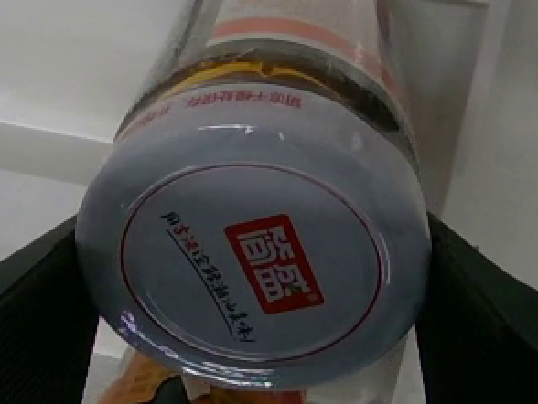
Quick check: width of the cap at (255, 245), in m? I'd put it at 0.060 m.
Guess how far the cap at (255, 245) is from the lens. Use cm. It's 11.7 cm away.
